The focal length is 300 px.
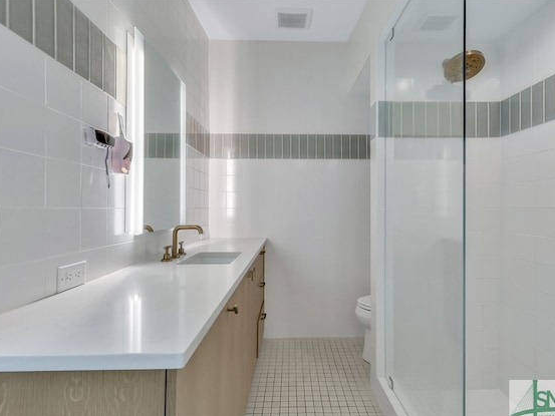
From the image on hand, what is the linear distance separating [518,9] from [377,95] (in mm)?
962

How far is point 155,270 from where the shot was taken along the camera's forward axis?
146 cm

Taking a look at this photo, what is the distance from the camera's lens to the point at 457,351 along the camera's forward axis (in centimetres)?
110

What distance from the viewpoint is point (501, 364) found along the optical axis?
1.94 meters

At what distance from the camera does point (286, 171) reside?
278 centimetres

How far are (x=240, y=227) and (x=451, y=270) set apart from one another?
194 centimetres

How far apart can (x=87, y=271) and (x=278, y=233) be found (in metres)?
1.76

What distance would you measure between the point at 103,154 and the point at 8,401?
2.97ft

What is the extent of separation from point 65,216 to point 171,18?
1.55 metres

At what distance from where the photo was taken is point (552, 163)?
160cm

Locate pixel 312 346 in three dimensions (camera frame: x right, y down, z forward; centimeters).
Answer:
(32, 122, 259)

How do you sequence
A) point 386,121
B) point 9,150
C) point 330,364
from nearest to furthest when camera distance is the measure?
point 9,150, point 386,121, point 330,364

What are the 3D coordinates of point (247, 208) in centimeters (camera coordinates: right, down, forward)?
(-27, 0, 279)

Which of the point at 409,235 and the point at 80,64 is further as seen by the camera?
the point at 409,235

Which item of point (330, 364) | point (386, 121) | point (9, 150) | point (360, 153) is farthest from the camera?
point (360, 153)

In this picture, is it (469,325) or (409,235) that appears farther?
(469,325)

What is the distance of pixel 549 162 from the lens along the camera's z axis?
63.6 inches

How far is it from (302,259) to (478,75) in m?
1.97

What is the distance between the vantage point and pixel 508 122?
1.93 meters

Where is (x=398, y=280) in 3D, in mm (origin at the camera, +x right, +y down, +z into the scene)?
(689, 408, 1640)

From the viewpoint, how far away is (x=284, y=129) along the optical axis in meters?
2.78

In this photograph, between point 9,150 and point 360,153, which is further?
point 360,153

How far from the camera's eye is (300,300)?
2.76m
